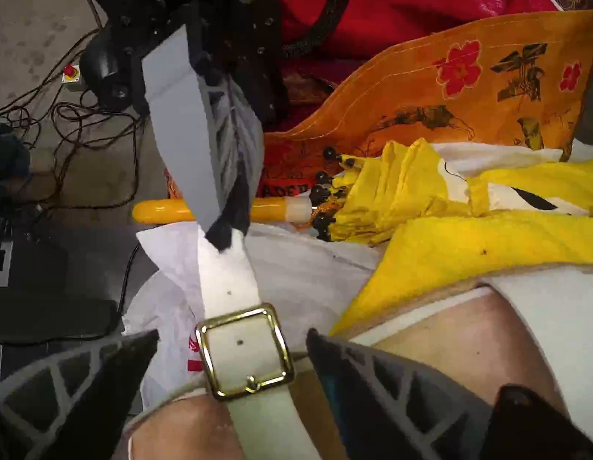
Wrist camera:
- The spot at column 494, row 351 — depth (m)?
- Approximately 0.149 m
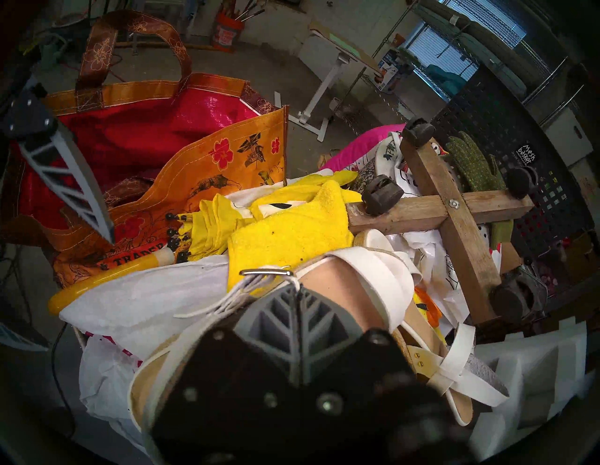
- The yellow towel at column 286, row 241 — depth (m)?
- Approximately 0.241 m
